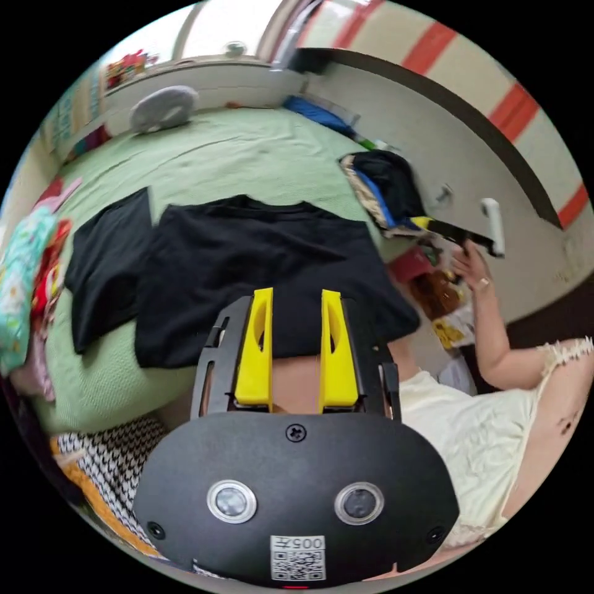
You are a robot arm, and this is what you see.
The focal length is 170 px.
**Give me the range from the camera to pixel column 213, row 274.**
36.1 cm.

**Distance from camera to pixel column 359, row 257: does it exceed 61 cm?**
No.

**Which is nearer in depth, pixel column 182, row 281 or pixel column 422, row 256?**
Pixel column 182, row 281.

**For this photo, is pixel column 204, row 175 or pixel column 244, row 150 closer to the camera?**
Pixel column 204, row 175.

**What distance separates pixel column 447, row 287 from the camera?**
108.5 cm.

